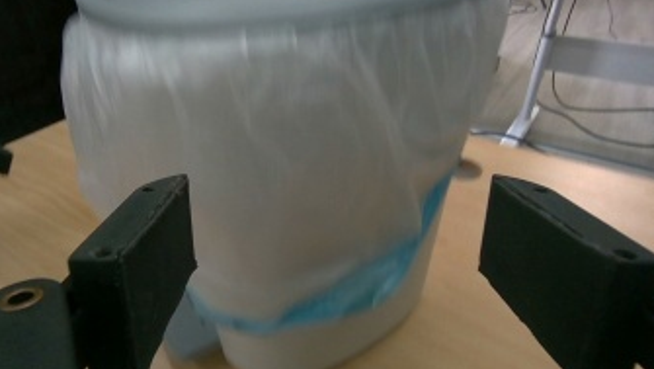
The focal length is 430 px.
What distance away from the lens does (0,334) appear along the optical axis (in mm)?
53

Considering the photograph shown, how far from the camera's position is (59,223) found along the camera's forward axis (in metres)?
0.43

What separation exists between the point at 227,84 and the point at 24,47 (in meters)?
1.37

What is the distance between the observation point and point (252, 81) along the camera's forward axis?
0.14 m

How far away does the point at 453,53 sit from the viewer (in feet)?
0.58

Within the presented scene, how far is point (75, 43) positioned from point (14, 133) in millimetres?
1334

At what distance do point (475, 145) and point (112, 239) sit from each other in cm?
53.7

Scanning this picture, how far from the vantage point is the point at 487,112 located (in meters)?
1.96

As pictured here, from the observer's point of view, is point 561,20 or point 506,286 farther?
point 561,20

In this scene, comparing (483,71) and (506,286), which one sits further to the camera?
(483,71)

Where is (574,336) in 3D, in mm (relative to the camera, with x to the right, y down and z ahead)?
(44, 27, 78)

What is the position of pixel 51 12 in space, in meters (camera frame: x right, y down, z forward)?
(-0.813, -0.508, 1.185)

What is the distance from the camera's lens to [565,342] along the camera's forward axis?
0.262ft

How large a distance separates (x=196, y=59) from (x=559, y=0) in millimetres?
1795

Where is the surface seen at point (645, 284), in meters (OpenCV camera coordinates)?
(0.050, 0.016, 0.070)

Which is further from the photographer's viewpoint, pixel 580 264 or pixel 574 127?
pixel 574 127

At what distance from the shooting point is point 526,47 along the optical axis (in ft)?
8.75

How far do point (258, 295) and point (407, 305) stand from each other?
14.5cm

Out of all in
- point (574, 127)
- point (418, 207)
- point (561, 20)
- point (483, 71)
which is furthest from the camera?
point (561, 20)

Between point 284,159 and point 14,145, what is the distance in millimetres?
593

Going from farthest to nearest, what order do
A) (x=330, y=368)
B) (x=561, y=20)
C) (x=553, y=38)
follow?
1. (x=561, y=20)
2. (x=553, y=38)
3. (x=330, y=368)

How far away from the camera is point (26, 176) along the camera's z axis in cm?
50.3

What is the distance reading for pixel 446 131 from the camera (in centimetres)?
18.8
